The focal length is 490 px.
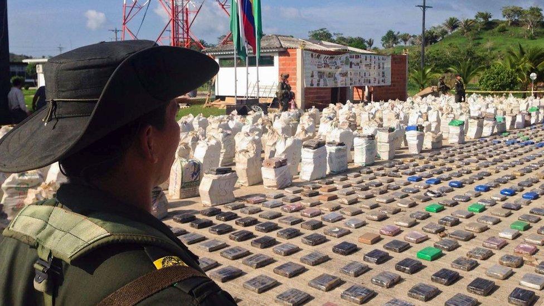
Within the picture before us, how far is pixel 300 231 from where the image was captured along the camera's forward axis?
5031 millimetres

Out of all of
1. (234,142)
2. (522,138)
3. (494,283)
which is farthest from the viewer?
(522,138)

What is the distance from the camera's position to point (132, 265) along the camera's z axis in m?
0.99

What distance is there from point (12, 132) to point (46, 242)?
1.46 feet

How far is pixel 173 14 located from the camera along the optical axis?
83.5 ft

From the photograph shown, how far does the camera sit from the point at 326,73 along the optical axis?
18.9 m

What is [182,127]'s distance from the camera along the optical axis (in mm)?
9352

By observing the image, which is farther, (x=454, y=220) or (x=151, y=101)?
(x=454, y=220)

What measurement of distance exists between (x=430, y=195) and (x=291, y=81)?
12179mm

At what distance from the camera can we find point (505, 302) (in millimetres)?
3475

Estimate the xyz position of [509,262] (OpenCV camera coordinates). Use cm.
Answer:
(197, 91, 412)

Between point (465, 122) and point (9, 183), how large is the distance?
10.2 meters

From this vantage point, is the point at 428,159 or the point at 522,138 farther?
the point at 522,138

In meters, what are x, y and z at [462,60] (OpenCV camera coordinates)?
(15.06, -7.32, 39.12)

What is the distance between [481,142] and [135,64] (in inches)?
430

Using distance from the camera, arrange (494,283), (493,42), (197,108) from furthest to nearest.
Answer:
(493,42), (197,108), (494,283)

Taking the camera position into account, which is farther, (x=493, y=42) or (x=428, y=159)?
(x=493, y=42)

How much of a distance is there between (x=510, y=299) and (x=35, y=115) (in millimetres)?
3315

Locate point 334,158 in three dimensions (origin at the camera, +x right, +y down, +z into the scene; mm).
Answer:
(970, 78, 7652)

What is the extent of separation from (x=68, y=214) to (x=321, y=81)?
17.9 metres

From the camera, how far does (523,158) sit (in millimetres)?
9086

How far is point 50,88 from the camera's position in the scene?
1204mm

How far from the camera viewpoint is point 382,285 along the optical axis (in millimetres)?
3699
